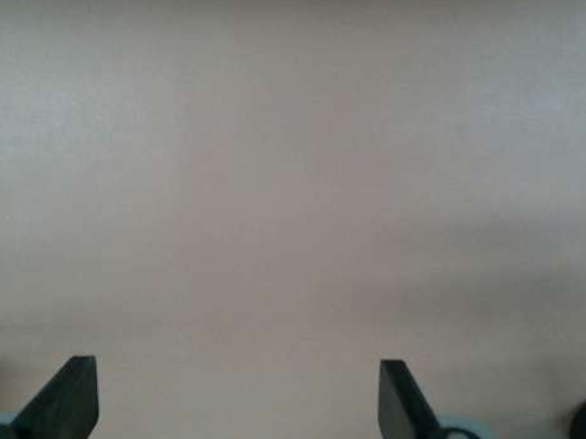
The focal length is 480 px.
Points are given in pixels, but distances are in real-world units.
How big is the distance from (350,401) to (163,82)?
0.413 m

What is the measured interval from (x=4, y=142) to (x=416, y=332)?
19.93 inches

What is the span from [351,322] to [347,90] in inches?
10.11

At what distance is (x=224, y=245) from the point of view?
53.5 cm

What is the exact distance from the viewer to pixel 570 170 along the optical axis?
530mm

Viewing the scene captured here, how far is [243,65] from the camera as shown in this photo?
0.509 m

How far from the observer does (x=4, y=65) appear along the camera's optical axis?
0.505m

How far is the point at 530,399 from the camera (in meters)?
0.564

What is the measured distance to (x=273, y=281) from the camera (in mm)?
541

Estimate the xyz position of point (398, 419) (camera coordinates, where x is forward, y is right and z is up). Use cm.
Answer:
(12.8, 2.7, -5.2)

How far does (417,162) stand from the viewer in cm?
52.6

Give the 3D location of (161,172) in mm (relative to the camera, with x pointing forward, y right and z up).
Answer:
(523, -145, 52)

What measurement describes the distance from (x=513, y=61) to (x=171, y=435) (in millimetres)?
567

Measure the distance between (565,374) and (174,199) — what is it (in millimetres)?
482

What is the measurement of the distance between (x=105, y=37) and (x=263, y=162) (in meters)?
0.218

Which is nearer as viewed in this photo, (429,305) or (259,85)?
(259,85)

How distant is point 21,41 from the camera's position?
0.502 m

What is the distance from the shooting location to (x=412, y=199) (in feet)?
1.743

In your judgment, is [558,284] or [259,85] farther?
[558,284]

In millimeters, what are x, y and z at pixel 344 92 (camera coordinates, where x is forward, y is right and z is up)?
(515, 55, 137)
